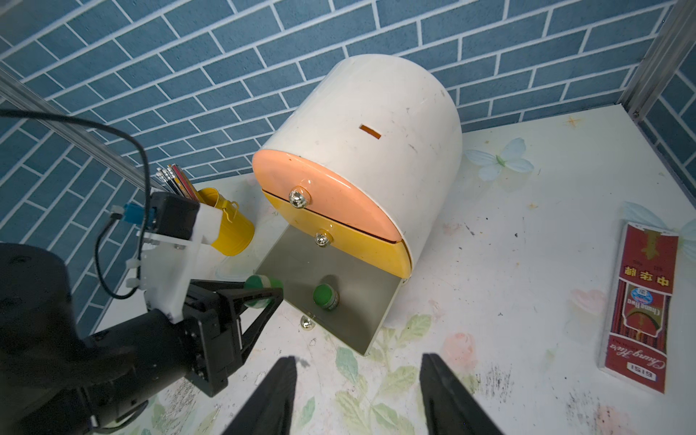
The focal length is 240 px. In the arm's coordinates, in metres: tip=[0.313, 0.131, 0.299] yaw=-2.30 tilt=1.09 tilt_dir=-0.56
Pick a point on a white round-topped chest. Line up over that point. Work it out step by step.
White round-topped chest: pixel (376, 112)
Going straight down, the gripper lands at: (420, 395)
Gap right in the picture ≈ 0.011 m, ignoring height (the point only appears left of the landing spot because of the viewpoint)
Gap up in the picture ≈ 0.216 m
Picture right, in the arm's axes = (cos(yaw), sin(yaw)) = (cos(-2.30), sin(-2.30)) = (-0.666, -0.746)
Picture up, in the arm's axes = (-sin(yaw), cos(yaw)) = (0.746, -0.666)
Move = gap right × picture right + gap up × picture up = 0.011 × (-0.666, -0.746) + 0.216 × (0.746, -0.666) = (0.154, -0.152) m
Goal = tip + move = (0.313, 0.131) + (0.154, -0.152) = (0.467, -0.021) m
Length of the move = √(0.154² + (-0.152)²) = 0.216 m
Lined up to begin with (within 0.02 m)? 0.216 ≥ 0.02, so no
